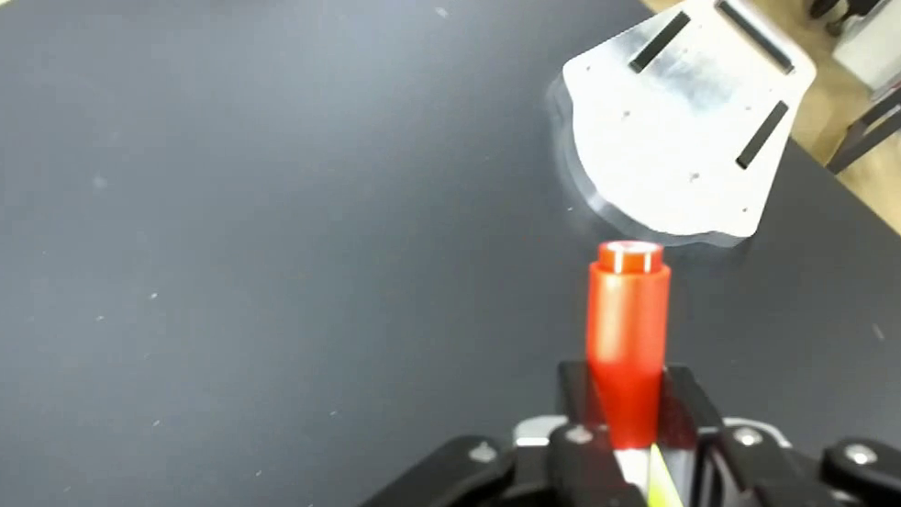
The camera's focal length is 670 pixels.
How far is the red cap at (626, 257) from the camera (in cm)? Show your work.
True size ≈ 1.5 cm
Edges: (598, 257), (661, 257)
Size in pixels = 661 - 598 = 63 px
Distance from the camera = focal length · true size / size in pixels = 670 · 1.5 / 63 = 16.0 cm
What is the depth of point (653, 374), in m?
0.161
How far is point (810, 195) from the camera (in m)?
0.560
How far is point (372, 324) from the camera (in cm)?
39.8
